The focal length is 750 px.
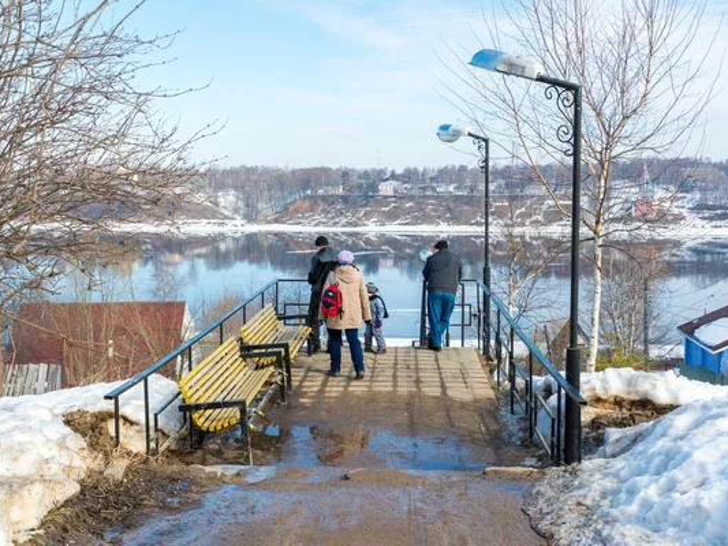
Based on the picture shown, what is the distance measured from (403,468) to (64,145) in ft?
11.5

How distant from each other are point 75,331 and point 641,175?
19.3 metres

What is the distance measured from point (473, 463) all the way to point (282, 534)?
251cm

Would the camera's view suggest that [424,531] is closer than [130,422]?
Yes

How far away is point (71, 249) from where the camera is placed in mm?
5218

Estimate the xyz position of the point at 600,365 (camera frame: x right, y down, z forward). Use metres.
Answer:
(6.31, 2.46, 20.10)

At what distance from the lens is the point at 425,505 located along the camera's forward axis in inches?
184

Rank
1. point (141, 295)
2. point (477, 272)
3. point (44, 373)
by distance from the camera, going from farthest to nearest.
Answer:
point (477, 272), point (141, 295), point (44, 373)

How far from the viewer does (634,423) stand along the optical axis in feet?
21.0

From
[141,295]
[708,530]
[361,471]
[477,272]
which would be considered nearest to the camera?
[708,530]

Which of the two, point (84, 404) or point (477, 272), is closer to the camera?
point (84, 404)

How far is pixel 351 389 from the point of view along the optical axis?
8452 millimetres

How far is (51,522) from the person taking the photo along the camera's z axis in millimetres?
4177

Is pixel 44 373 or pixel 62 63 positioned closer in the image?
pixel 62 63

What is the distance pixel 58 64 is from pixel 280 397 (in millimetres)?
4423

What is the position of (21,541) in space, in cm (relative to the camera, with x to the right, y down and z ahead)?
(-179, 140, 390)

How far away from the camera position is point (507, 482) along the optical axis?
5.13 m

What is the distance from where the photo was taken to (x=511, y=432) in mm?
7141

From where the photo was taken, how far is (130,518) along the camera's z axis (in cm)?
449

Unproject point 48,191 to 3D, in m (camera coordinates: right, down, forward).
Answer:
(-2.04, -0.52, 4.83)

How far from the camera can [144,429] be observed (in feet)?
20.4

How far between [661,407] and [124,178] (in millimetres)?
4900

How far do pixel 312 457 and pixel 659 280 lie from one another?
167ft
